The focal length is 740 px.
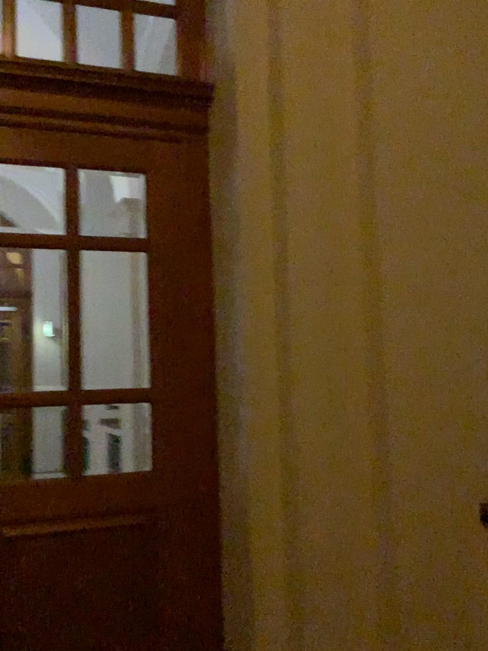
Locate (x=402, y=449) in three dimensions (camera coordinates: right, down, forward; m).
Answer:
(0.64, 0.50, 3.06)

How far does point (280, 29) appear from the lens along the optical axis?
321 centimetres

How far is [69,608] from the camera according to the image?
10.4 ft

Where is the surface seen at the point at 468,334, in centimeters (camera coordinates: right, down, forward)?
(94, 4, 315)

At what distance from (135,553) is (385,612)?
1091mm

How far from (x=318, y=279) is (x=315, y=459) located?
75 centimetres

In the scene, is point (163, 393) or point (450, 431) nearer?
point (450, 431)

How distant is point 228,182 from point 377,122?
69 centimetres

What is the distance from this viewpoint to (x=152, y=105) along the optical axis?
3382 millimetres

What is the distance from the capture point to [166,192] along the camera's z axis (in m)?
3.44

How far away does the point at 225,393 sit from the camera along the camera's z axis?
331 centimetres

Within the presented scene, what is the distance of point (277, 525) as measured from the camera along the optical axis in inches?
121

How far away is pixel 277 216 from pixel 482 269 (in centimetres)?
90

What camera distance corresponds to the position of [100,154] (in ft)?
11.0

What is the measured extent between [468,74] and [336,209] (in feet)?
2.78

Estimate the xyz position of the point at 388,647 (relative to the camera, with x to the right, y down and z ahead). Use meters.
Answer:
(0.57, 1.28, 2.99)

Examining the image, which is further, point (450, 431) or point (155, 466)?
point (155, 466)

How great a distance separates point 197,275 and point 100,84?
0.97 meters

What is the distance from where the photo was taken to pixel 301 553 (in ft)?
9.99

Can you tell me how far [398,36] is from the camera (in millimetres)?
3179
